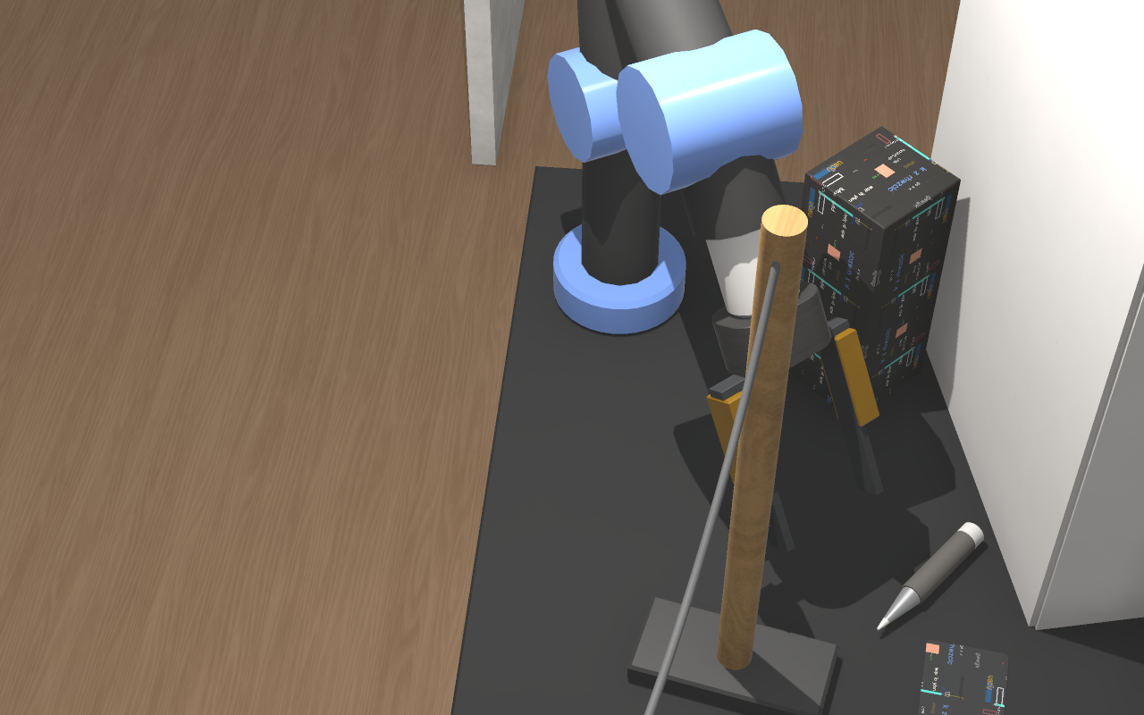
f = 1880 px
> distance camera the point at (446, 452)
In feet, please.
7 feet
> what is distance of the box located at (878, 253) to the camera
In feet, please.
4 feet
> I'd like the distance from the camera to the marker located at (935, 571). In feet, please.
4 feet
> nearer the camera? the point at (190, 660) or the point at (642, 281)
the point at (642, 281)
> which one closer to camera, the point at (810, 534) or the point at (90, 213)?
the point at (810, 534)
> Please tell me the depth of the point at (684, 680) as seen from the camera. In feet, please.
4 feet
